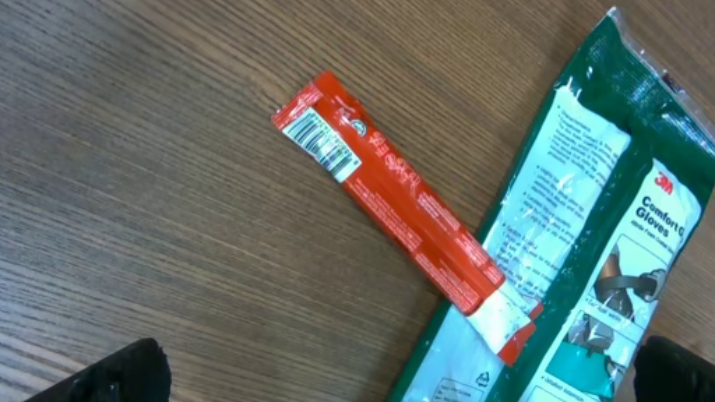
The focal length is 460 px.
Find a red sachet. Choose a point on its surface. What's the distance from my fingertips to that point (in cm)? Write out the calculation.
Where the fingertips would meet: pixel (400, 363), depth ~ 9.5 cm
Red sachet: pixel (404, 210), depth ~ 20.1 cm
Forward = object depth - fingertip depth = 20.1 - 9.5 = 10.6 cm
Right of the fingertips ~ 0.0 cm
Down from the fingertips ~ -3.1 cm
Total distance = sqrt(forward**2 + right**2 + down**2) = sqrt(10.6**2 + 0.0**2 + (-3.1)**2) = 11.0 cm
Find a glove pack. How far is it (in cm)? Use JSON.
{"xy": [585, 302], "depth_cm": 23.9}
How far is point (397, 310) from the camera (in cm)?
21.9
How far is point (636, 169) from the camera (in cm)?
24.5
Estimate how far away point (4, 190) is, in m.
0.159
